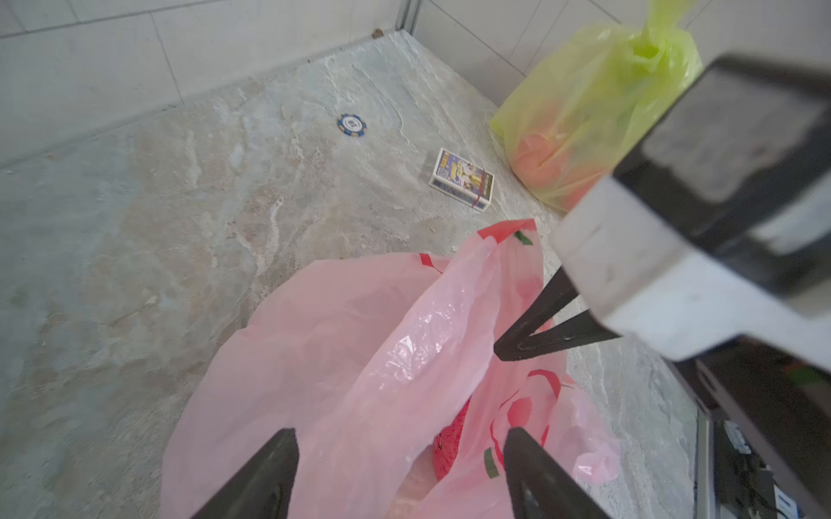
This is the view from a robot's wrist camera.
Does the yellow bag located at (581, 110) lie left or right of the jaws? right
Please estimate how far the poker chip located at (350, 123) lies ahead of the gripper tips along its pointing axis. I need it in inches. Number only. 14.9
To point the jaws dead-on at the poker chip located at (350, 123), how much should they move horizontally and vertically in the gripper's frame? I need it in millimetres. left 74, up 77
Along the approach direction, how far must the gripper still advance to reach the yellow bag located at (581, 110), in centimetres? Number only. 35.5
